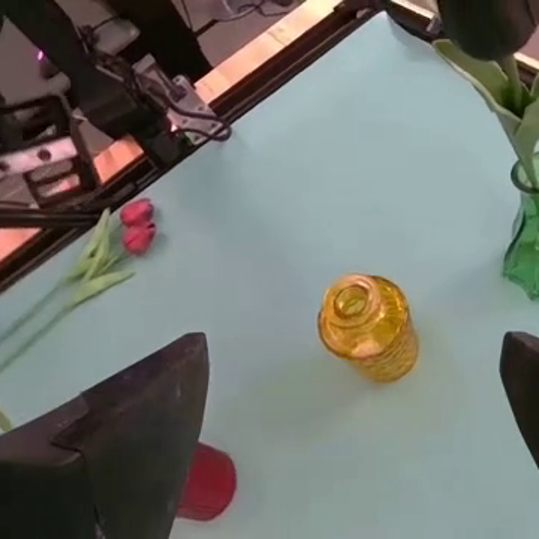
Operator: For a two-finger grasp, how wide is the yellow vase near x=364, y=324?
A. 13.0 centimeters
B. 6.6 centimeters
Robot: B.
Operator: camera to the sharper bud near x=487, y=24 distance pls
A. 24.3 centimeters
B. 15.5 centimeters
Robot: B.
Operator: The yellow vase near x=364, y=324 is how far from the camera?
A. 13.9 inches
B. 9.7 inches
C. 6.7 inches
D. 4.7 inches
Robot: A.
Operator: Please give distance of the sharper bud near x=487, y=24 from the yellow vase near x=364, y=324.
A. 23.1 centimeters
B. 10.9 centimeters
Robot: A.
